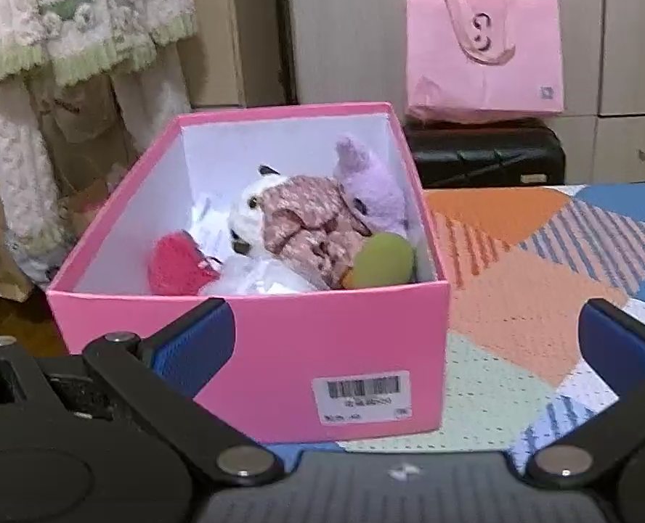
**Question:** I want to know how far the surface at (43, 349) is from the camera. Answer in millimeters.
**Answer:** 1381 mm, roughly.

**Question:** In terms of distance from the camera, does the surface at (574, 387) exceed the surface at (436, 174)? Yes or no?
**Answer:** No

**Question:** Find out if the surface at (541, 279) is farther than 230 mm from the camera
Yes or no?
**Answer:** Yes

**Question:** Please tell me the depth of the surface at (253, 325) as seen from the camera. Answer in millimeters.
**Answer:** Its depth is about 252 mm.

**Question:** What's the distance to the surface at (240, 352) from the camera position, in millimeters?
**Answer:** 263 mm.

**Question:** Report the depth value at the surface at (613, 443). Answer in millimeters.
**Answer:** The surface at (613, 443) sits about 62 mm away.

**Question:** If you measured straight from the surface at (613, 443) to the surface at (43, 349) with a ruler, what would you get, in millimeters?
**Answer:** About 1578 mm, straight-line.

